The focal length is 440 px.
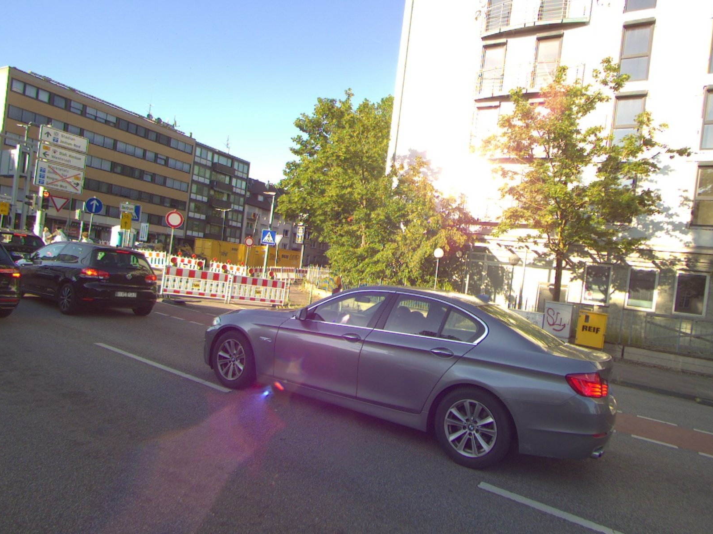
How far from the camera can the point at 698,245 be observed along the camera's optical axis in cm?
1569

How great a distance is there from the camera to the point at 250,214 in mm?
80266

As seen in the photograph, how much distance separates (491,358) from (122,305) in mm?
8357

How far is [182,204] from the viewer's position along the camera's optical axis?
6968 cm

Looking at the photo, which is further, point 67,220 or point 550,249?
point 67,220

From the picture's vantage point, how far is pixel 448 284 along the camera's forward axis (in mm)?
17294

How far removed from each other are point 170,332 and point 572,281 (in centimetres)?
1554

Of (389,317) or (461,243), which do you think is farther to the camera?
(461,243)

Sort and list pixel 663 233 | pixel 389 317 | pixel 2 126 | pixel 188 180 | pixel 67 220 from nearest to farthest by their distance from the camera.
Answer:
pixel 389 317 < pixel 663 233 < pixel 2 126 < pixel 67 220 < pixel 188 180

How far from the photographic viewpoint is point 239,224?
7945 cm

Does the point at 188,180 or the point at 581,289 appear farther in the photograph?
the point at 188,180

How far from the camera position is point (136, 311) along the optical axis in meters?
10.4

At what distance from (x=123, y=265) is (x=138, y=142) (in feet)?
199

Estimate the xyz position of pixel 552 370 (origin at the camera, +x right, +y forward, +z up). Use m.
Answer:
(1.61, 3.51, -0.82)

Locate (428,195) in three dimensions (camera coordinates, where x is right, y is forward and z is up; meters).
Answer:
(2.90, 17.42, 2.74)

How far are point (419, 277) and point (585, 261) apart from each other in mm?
6903

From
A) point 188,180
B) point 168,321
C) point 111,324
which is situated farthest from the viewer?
point 188,180

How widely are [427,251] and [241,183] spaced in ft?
222

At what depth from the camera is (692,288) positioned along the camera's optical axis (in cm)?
1580

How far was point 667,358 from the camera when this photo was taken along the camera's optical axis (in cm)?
1156

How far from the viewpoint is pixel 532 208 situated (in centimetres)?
1508

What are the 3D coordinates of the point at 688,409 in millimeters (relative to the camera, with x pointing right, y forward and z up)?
(6069, 7685, -2511)

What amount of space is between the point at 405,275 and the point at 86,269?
448 inches
